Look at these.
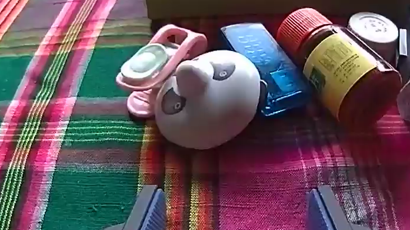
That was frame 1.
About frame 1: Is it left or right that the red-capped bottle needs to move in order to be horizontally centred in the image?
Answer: Left
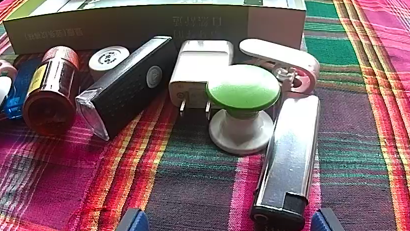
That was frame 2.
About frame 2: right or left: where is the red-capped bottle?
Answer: Left
